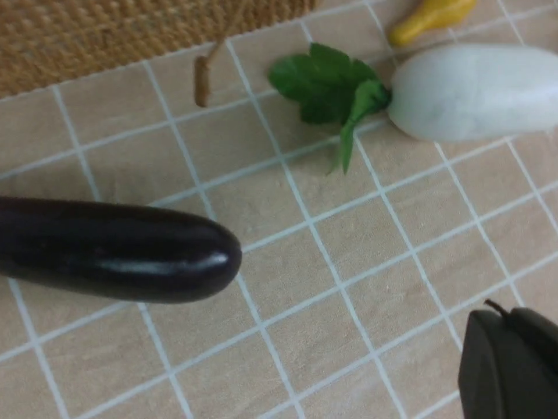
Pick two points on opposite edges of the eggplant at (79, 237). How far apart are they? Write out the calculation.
Physical size ≈ 3.8 cm
Edges: (75, 291), (83, 201)
Apparent size = √((83 - 75)² + (291 - 201)²) = 90 px
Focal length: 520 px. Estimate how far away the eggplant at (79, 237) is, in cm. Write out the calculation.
Distance from the camera = focal length × physical size / apparent size = 520 × 3.8 / 90 = 22.0 cm
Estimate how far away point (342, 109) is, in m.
0.29
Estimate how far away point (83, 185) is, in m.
0.27
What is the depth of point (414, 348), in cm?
28.3
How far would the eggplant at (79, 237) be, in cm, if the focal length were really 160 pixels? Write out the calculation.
Distance from the camera = focal length × physical size / apparent size = 160 × 3.8 / 90 = 6.8 cm
